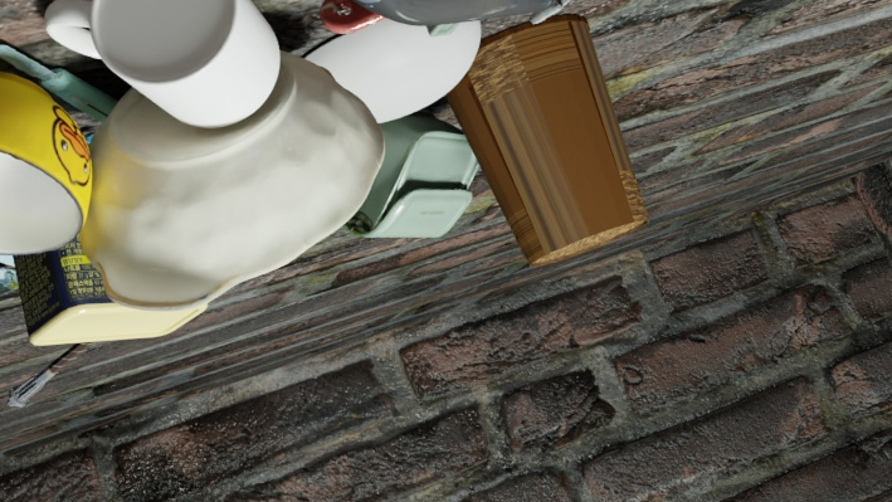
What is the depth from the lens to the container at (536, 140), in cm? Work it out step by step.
Edges: (506, 29), (577, 255)
Actual size across the view: about 18.9 cm
Size in the image = sqrt((577 - 506)^2 + (255 - 29)^2) = 237 px
Focal length: about 1150 px
Depth = focal length * actual size / size in the image = 1150 * 18.9 / 237 = 91.7 cm
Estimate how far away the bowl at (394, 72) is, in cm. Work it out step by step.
Edges: (334, 79), (481, 25)
Actual size across the view: about 11.3 cm
Size in the image = sqrt((481 - 334)^2 + (79 - 25)^2) = 157 px
Depth = focal length * actual size / size in the image = 1150 * 11.3 / 157 = 82.8 cm
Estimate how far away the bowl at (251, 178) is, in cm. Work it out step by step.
Edges: (91, 153), (384, 151)
Actual size across the view: about 17.1 cm
Size in the image = sqrt((384 - 91)^2 + (153 - 151)^2) = 293 px
Depth = focal length * actual size / size in the image = 1150 * 17.1 / 293 = 67.1 cm
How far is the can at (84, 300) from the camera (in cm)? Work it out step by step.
Edges: (24, 316), (206, 301)
Actual size across the view: about 13.9 cm
Size in the image = sqrt((206 - 24)^2 + (316 - 301)^2) = 183 px
Depth = focal length * actual size / size in the image = 1150 * 13.9 / 183 = 87.3 cm
